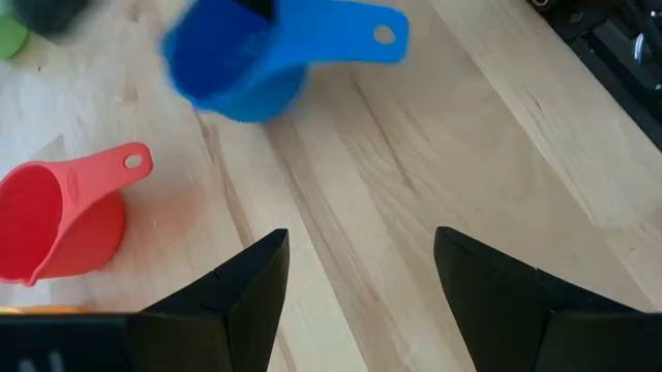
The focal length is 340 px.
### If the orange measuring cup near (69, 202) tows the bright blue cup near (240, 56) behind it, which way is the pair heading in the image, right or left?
Left

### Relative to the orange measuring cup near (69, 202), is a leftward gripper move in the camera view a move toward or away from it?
Toward

